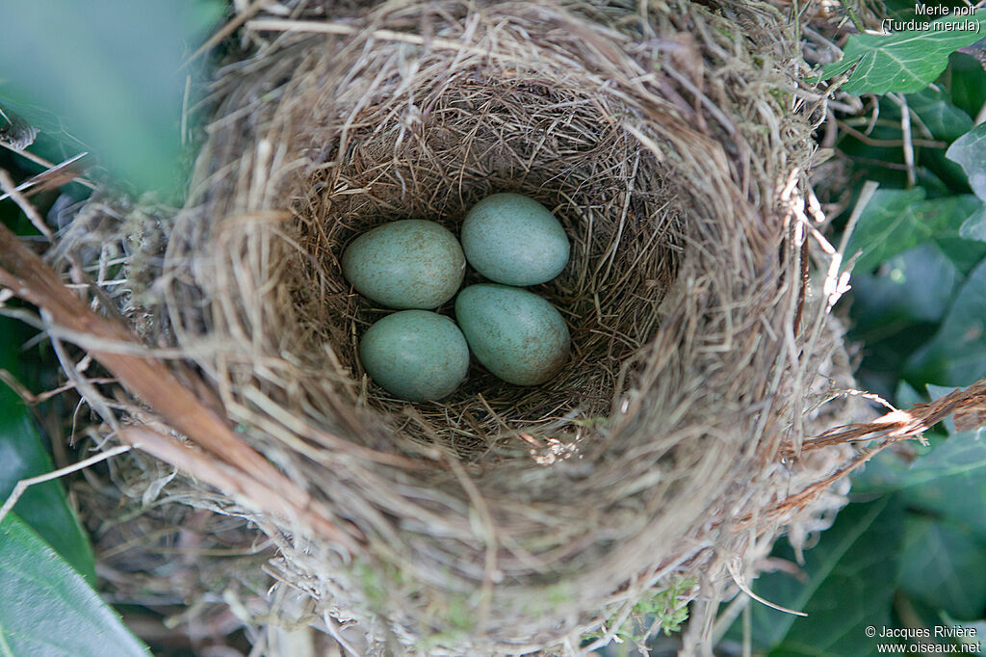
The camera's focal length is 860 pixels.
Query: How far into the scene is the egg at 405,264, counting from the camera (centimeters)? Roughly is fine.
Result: 20 cm
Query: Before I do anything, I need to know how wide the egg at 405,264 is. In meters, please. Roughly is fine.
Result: 0.02 m
